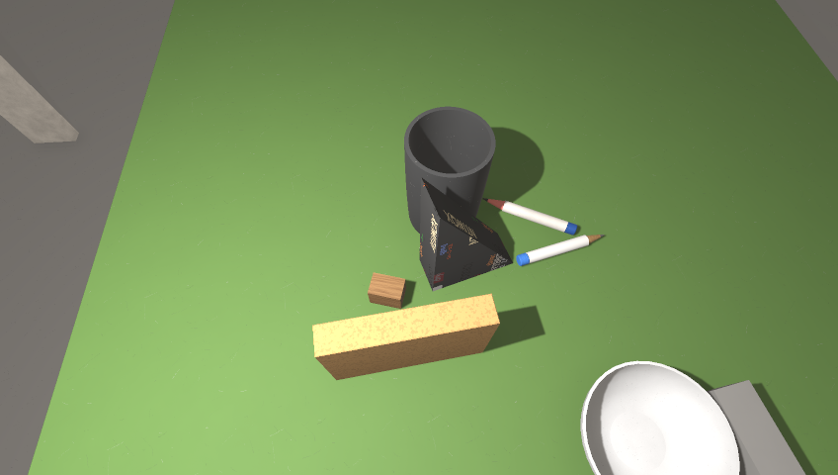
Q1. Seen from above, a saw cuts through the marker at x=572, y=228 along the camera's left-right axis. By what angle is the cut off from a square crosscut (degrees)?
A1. 68 degrees

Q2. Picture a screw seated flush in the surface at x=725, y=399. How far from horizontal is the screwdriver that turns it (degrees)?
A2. 89 degrees

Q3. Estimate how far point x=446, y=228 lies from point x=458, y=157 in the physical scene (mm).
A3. 178 millimeters

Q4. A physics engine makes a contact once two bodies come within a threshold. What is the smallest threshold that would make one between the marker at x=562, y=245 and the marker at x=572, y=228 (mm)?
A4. 5 millimeters

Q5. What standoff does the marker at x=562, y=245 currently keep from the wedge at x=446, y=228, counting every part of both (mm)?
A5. 5 millimeters

